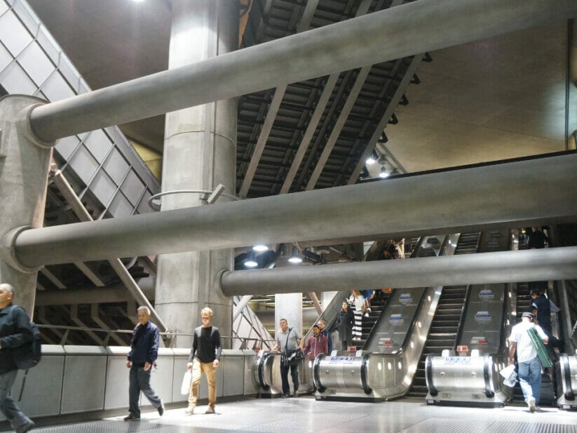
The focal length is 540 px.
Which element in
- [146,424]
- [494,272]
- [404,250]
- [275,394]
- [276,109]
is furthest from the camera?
[404,250]

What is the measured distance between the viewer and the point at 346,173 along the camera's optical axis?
2046 cm

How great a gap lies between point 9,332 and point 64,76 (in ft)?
28.0

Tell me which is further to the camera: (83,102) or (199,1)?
(199,1)

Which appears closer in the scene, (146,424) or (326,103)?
(146,424)

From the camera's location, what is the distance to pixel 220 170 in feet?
42.6

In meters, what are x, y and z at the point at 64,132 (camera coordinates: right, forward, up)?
(-3.75, 9.03, 1.41)

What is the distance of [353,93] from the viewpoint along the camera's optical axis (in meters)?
16.4

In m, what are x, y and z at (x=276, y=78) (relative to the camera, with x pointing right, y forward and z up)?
(-0.18, 8.24, 2.08)

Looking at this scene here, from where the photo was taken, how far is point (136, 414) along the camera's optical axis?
8069 mm

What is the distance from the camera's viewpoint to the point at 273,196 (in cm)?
789

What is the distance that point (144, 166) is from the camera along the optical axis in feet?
50.7

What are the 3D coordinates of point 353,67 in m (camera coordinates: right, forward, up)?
(0.95, 8.00, 2.17)

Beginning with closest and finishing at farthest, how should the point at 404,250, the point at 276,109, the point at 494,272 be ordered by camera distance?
1. the point at 494,272
2. the point at 276,109
3. the point at 404,250

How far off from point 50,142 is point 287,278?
5405 mm

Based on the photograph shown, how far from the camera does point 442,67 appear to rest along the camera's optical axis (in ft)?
72.8

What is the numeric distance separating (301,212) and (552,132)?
80.0 feet

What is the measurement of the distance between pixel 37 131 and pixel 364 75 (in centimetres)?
972

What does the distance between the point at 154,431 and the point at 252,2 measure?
41.5ft

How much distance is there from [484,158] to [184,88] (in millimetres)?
25528

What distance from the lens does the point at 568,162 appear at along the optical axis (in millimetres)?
6045

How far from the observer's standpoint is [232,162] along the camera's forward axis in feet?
44.7
